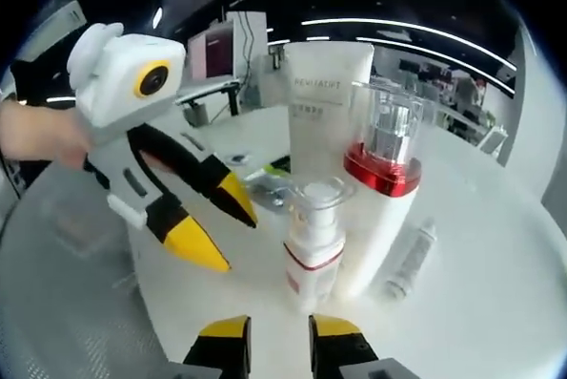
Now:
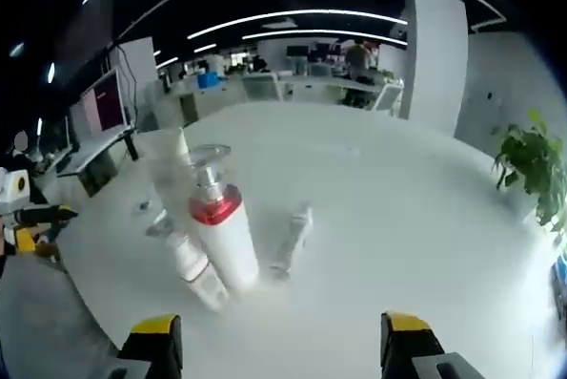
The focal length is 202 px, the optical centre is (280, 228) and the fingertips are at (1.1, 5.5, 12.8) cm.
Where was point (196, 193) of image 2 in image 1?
[372, 141]
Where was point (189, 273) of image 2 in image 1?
[313, 256]
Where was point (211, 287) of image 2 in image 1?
[323, 283]
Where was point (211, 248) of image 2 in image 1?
[360, 230]
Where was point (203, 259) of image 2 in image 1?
[339, 242]
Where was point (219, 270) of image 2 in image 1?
[341, 264]
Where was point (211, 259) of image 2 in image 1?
[344, 246]
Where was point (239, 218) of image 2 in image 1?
[406, 202]
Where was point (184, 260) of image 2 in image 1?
[320, 235]
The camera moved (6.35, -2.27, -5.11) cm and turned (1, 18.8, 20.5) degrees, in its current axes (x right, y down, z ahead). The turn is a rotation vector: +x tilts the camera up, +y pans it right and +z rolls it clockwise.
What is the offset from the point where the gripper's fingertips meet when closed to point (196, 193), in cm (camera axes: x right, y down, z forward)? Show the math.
In image 1: (372, 141)
Lens distortion: too large to triangulate
Depth ≈ 14.0 cm
Right of the camera ≈ -6.2 cm
Down from the camera ≈ -2.6 cm
Offset = (right, down, depth) - fingertips = (-6.2, -2.6, 14.0) - (1.1, 5.5, 12.8) = (-7.3, -8.1, 1.2) cm
Would the fingertips close on that exact spot? no
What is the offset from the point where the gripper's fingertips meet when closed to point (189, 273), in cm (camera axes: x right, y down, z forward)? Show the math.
In image 1: (313, 256)
Lens distortion: too large to triangulate
Depth ≈ 15.0 cm
Right of the camera ≈ -7.4 cm
Down from the camera ≈ 3.6 cm
Offset = (right, down, depth) - fingertips = (-7.4, 3.6, 15.0) - (1.1, 5.5, 12.8) = (-8.5, -1.9, 2.2) cm
Would the fingertips close on that exact spot? no
